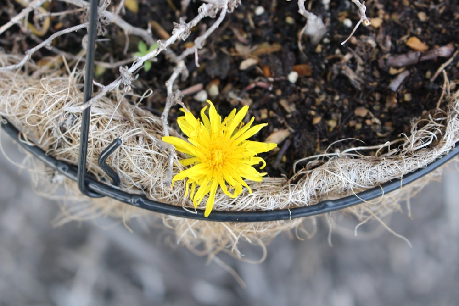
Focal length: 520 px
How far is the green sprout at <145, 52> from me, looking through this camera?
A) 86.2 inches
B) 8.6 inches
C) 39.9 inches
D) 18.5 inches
B) 8.6 inches
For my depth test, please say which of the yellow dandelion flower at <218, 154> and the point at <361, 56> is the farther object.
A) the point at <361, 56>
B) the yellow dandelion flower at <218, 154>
A) the point at <361, 56>
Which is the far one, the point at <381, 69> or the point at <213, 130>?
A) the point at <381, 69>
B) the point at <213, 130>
A) the point at <381, 69>
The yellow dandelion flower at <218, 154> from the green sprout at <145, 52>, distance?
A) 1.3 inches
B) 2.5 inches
B) 2.5 inches
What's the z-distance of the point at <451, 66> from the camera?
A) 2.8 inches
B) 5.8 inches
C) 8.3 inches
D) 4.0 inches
C) 8.3 inches
